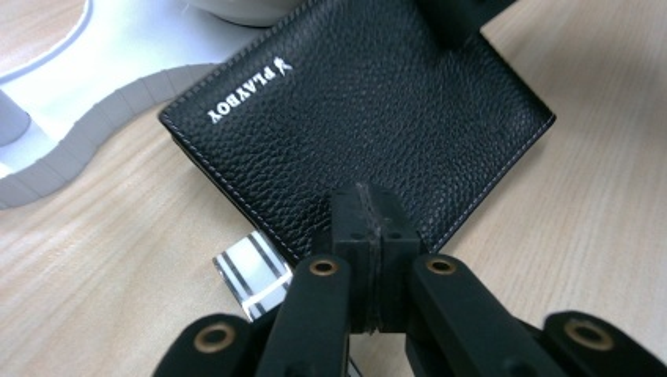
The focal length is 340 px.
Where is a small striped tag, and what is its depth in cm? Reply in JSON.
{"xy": [252, 278], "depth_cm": 9.8}
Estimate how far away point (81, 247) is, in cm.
12.2
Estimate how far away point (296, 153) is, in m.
0.118
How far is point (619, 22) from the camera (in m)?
0.202
